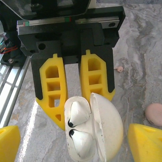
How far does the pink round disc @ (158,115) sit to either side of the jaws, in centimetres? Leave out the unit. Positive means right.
17.9

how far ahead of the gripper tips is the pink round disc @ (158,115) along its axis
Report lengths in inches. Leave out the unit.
5.8

